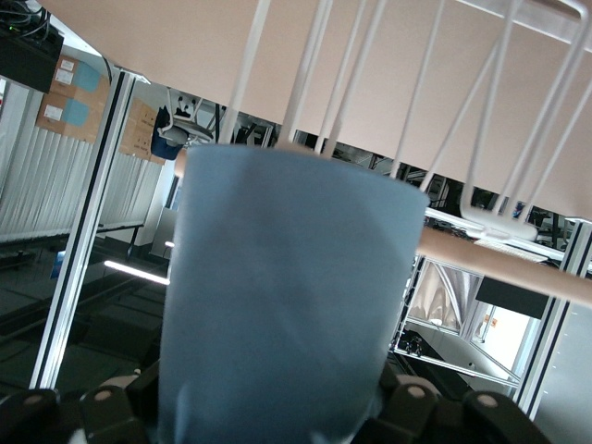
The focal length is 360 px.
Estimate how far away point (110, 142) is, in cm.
85.0
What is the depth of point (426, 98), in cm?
43.8
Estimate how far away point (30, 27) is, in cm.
65.0
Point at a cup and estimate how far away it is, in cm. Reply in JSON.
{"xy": [282, 306], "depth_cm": 9.0}
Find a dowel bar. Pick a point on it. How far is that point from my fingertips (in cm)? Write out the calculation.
Where the fingertips would meet: pixel (276, 361), depth ≈ 16.4 cm
Dowel bar: pixel (504, 264), depth ≈ 17.5 cm
Forward = object depth − fingertip depth = 17.5 − 16.4 = 1.1 cm
Right of the fingertips ≈ 11.1 cm
Down from the fingertips ≈ -4.4 cm
Straight-line distance = √(forward² + right² + down²) = √(1.1² + 11.1² + (-4.4)²) = 12.0 cm
